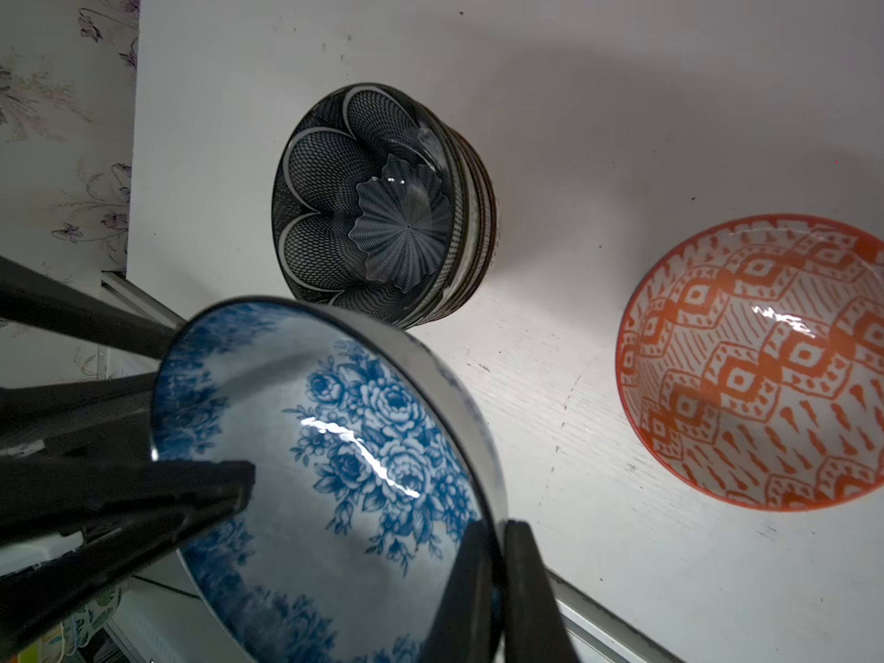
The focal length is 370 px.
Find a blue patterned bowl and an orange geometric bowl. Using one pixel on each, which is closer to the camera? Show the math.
Blue patterned bowl: pixel (305, 390), depth ≈ 13.4 cm
Orange geometric bowl: pixel (787, 355), depth ≈ 19.2 cm
Depths: 13.4 < 19.2
Closer: blue patterned bowl
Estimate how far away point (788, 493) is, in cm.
16.2
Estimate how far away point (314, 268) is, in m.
0.212
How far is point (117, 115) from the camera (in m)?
0.441
